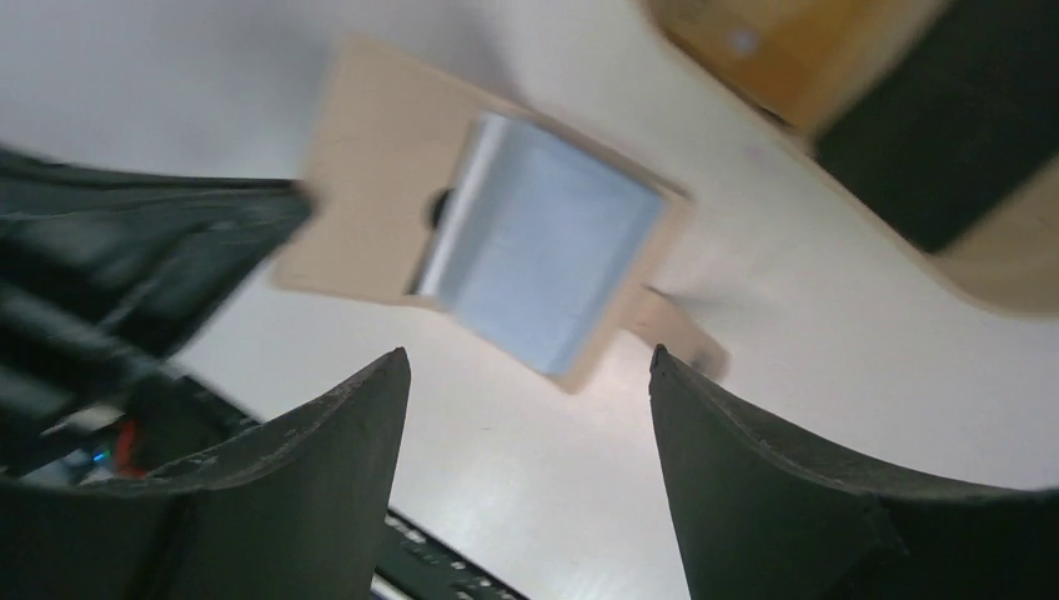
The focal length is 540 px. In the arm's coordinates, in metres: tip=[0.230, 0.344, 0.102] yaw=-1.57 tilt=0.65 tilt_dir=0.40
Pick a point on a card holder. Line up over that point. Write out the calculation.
Card holder: at (364, 188)
Going straight down, the gripper lands at: (590, 276)
Error right in the picture ≈ -0.085 m
Error up in the picture ≈ 0.040 m
Picture right, in the arm's axes = (cos(yaw), sin(yaw)) = (cos(-1.57), sin(-1.57)) = (0.001, -1.000)
Picture up, in the arm's axes = (-sin(yaw), cos(yaw)) = (1.000, 0.001)
Move = error right · picture right + error up · picture up = -0.085 · (0.001, -1.000) + 0.040 · (1.000, 0.001) = (0.040, 0.085) m
New position = tip + move = (0.230, 0.344) + (0.040, 0.085) = (0.270, 0.429) m
Distance to move = √(0.040² + 0.085²) = 0.094 m
Lined up to begin with (within 0.02 m)? 0.094 ≥ 0.02, so no
